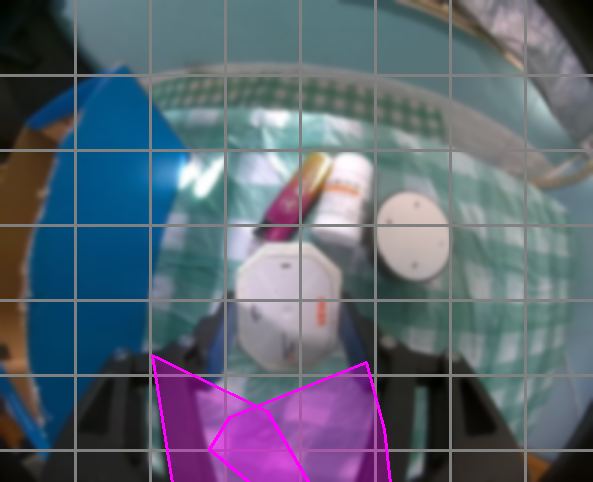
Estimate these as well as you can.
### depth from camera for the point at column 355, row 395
Maybe 5.1 inches.

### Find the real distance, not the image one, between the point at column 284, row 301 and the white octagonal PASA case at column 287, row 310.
It's about 0.2 inches.

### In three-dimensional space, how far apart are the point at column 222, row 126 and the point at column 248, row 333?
Close to 6.8 inches.

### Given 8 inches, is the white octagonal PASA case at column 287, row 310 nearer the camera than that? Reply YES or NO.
YES

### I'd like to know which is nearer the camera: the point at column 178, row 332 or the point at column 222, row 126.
The point at column 178, row 332 sits closer.

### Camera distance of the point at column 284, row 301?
Roughly 4.3 inches from the viewpoint.

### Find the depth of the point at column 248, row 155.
6.9 inches or so.

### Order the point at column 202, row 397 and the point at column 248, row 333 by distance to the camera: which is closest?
The point at column 248, row 333 is the nearer one.

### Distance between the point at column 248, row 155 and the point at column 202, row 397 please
That's roughly 7.6 inches.

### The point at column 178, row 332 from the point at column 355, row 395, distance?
It comes to 5.3 inches.

